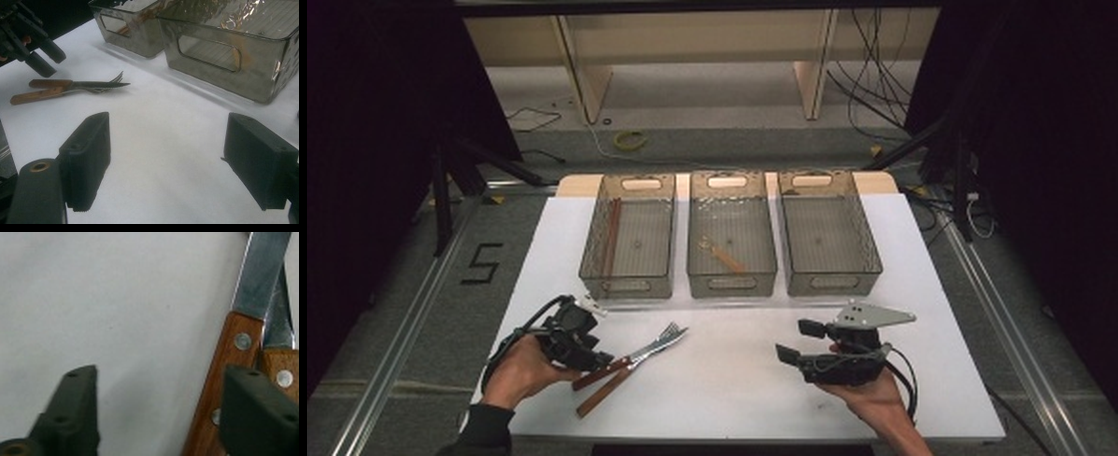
Operator: What distance separates the knife handle seen at (202, 441) from the camera in cm?
Robot: 11.9 centimeters
Operator: Could you estimate how far the fork handle seen at (282, 369) is from the camera in cm?
Robot: 12.8 centimeters
Operator: Find the depth of the point at (252, 259). [cm]
Robot: 13.5 centimeters
Operator: Camera-to-point at (16, 434) range in cm?
Robot: 12.4 centimeters
Operator: The point at (266, 293): less than 8.2 centimeters from camera? True or false?
Robot: false
